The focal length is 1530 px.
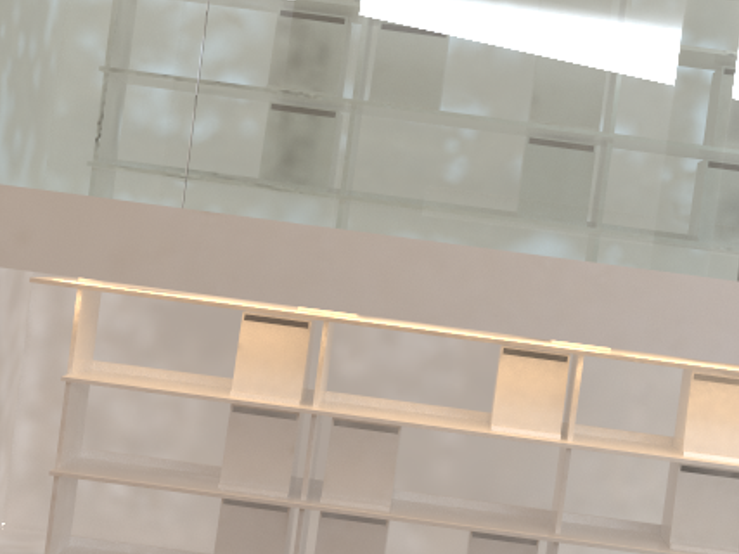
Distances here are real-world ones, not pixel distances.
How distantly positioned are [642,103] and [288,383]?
182cm

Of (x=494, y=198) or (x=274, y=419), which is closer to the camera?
(x=494, y=198)

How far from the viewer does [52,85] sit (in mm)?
4287

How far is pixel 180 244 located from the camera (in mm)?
4160

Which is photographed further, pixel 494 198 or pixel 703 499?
pixel 703 499

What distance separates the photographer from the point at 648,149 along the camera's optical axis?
4.19m

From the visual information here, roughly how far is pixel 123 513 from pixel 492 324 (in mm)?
5945

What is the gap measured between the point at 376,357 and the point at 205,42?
5.38 meters

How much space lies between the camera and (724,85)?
418cm

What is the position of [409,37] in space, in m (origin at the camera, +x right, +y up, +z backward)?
(0.11, 0.66, -4.22)

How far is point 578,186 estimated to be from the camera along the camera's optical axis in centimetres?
420

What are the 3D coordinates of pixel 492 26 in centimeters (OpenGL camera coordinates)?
(34, 69, -421)

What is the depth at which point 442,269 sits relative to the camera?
412 centimetres

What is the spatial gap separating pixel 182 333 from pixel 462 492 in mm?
1996

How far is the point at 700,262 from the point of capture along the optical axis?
418 cm

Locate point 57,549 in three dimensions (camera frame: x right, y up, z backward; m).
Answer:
(-1.12, -0.98, -5.56)

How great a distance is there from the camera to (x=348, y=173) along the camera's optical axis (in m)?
4.24

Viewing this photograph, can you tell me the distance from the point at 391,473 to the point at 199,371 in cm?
430

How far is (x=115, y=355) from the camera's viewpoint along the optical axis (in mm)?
9587

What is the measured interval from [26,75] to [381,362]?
5412 mm
